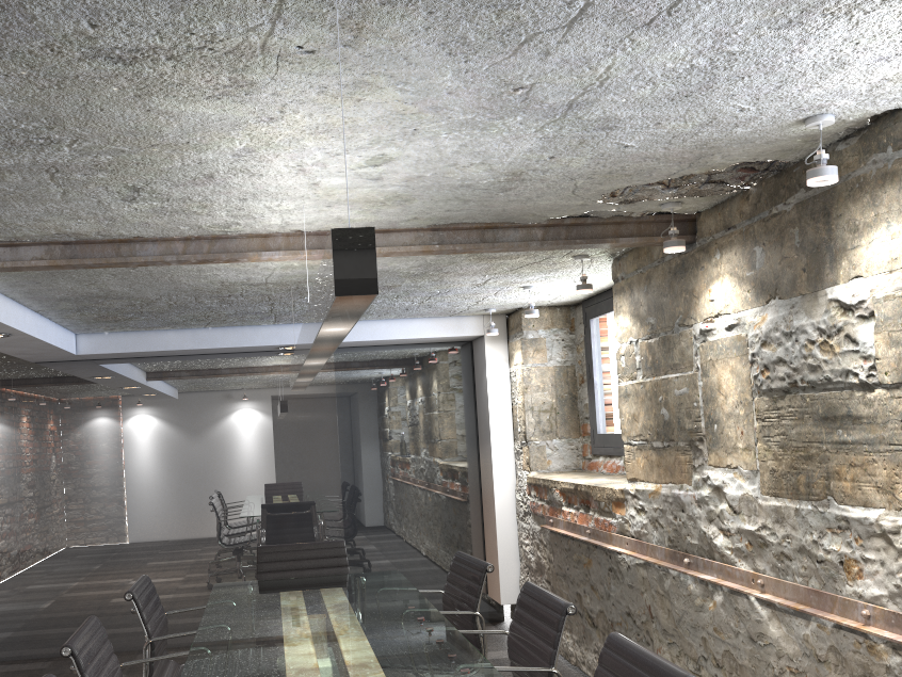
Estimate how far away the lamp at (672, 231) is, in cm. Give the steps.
Edges: (672, 205), (676, 253)
Physical span ≈ 17.1 cm
Span in pixels = √((676 - 672)² + (253 - 205)²) = 48 px
Focal length ≈ 950 px
Distance = focal length × physical span / span in pixels = 950 × 17.1 / 48 = 338.4 cm
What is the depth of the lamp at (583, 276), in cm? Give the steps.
Edges: (582, 255), (585, 291)
Physical span ≈ 16.7 cm
Span in pixels = √((585 - 582)² + (291 - 255)²) = 36 px
Distance = focal length × physical span / span in pixels = 950 × 16.7 / 36 = 440.7 cm
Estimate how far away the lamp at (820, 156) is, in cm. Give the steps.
Edges: (818, 114), (822, 187)
Physical span ≈ 19.1 cm
Span in pixels = √((822 - 818)² + (187 - 114)²) = 73 px
Distance = focal length × physical span / span in pixels = 950 × 19.1 / 73 = 248.6 cm
